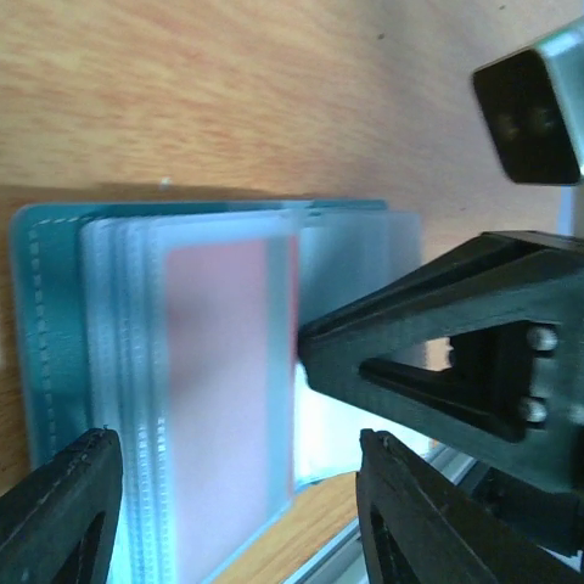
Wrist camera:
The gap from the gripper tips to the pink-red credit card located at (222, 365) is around 2.8 centimetres.
